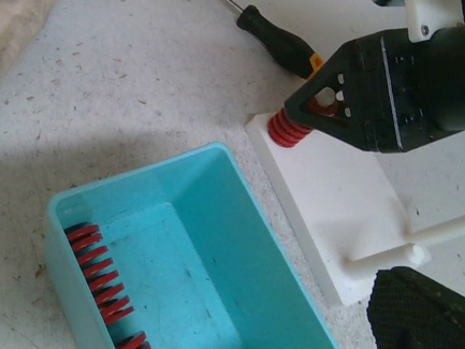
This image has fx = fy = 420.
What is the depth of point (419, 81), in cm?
22.8
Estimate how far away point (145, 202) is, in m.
0.27
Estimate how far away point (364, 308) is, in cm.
32.3
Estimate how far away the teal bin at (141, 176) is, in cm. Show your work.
Real size ≈ 12.1 cm
Edge pixels: (75, 342), (288, 263)
Apparent size = √((288 - 75)² + (342 - 263)²) = 227 px
Distance from the camera = focal length × real size / apparent size = 420 × 12.1 / 227 = 22.4 cm
